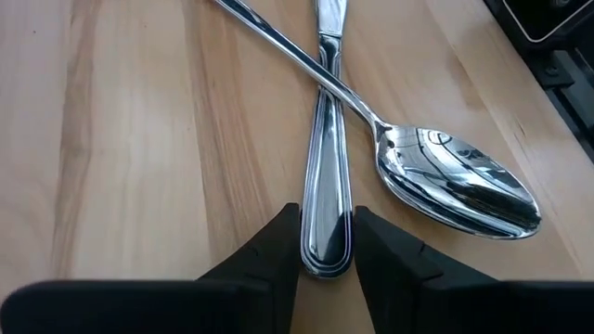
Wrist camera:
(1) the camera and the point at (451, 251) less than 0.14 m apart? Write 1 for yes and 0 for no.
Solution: 1
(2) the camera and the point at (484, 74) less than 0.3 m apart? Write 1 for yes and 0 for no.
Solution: 1
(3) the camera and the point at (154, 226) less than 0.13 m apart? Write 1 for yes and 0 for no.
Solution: 1
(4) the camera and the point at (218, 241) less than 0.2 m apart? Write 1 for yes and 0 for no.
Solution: 1
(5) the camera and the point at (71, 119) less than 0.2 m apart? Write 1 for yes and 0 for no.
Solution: 1
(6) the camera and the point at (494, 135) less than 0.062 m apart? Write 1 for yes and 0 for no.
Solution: 0
